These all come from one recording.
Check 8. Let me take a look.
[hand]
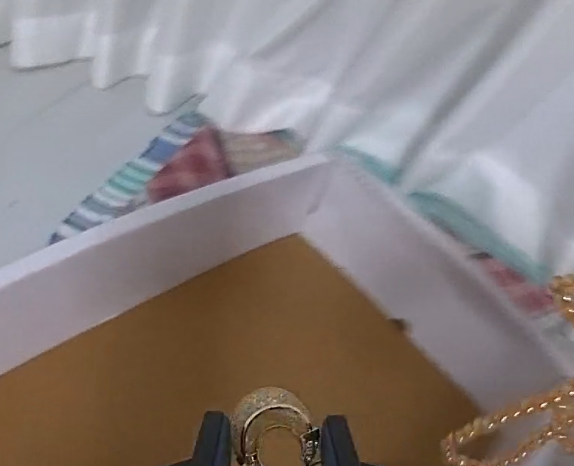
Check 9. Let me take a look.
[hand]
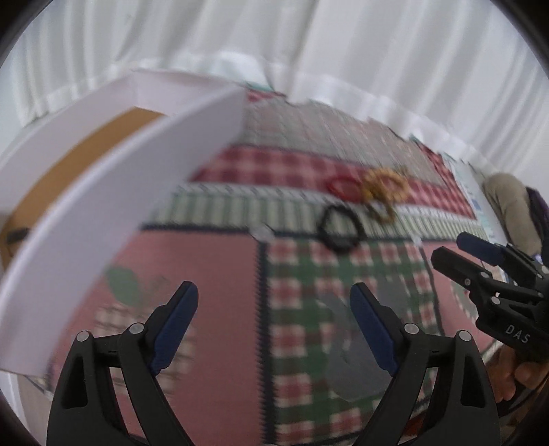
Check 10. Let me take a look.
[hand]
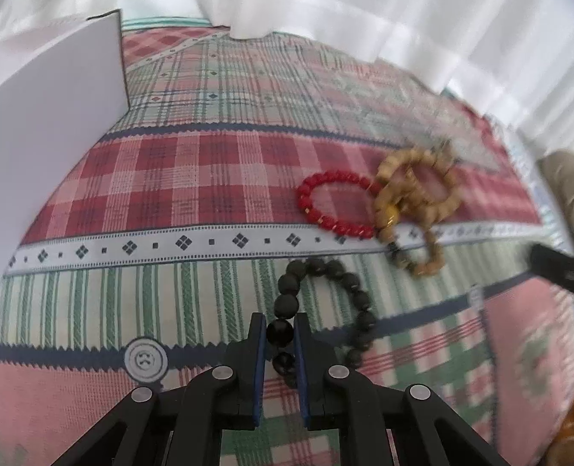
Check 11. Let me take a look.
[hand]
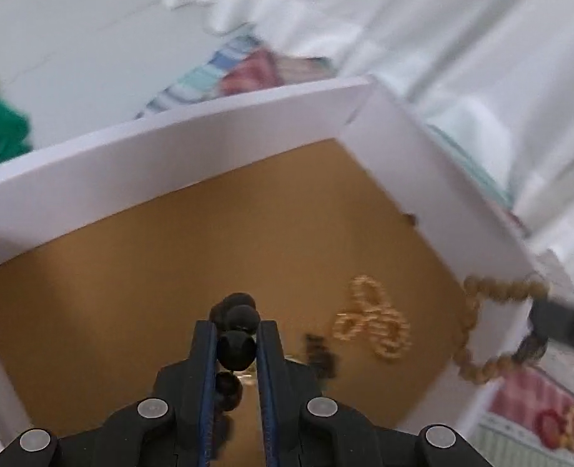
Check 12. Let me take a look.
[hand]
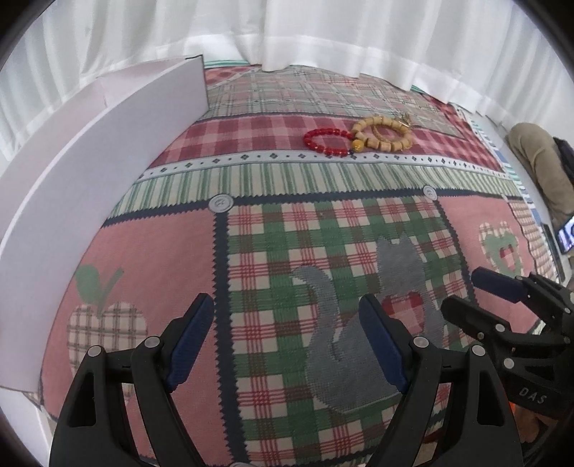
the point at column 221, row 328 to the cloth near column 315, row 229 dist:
0.11 m.
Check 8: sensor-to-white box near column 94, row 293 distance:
0.31 m.
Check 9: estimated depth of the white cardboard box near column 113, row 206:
0.16 m.
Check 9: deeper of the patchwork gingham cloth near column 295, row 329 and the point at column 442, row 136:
The point at column 442, row 136.
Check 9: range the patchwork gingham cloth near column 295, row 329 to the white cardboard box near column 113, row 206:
0.21 m.
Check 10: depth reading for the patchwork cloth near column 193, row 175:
0.17 m.
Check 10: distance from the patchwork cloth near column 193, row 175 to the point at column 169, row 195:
0.02 m.
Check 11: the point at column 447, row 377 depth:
0.33 m.
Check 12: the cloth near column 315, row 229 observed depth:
0.20 m.
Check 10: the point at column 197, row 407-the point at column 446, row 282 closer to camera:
The point at column 197, row 407.
